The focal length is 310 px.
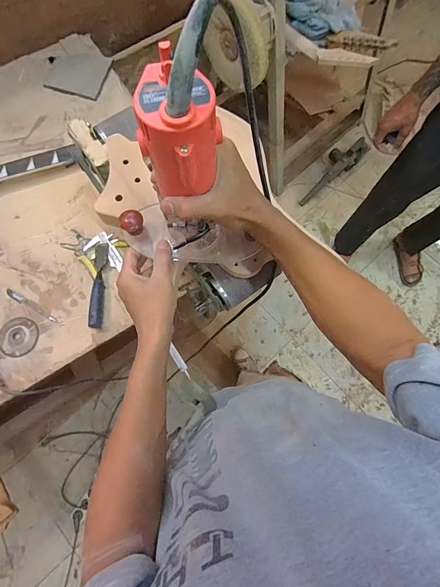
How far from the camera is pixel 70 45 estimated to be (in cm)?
93.7

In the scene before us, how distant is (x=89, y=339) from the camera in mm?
711

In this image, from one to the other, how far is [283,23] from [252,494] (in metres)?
1.246

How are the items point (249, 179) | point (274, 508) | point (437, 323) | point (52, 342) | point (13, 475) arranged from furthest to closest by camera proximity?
point (437, 323), point (13, 475), point (52, 342), point (249, 179), point (274, 508)

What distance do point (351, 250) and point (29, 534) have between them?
174.8 centimetres

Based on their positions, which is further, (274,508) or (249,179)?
(249,179)

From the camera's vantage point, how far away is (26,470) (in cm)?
122.9

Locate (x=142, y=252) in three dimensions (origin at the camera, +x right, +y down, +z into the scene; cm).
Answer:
(-11.1, -5.8, 44.9)

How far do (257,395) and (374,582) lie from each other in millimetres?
290

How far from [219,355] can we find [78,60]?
1.140 m

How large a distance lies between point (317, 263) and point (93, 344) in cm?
55.0

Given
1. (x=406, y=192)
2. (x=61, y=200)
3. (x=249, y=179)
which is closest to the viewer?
(x=249, y=179)

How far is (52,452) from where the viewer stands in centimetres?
127.5

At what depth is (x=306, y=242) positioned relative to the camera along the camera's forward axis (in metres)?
0.360

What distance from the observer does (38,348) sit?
703mm

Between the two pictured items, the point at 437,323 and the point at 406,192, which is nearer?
the point at 406,192

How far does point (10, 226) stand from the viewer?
2.573 ft

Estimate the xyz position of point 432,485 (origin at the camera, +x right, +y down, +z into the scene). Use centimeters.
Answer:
(14.0, 12.6, 20.6)

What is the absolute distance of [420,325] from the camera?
1455 mm

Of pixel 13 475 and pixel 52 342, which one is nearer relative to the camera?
pixel 52 342

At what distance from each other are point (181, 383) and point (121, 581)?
3.654 feet

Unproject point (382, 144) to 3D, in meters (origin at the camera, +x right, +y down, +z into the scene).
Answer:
(0.448, -0.413, 0.866)

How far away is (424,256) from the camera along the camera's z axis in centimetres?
150.7
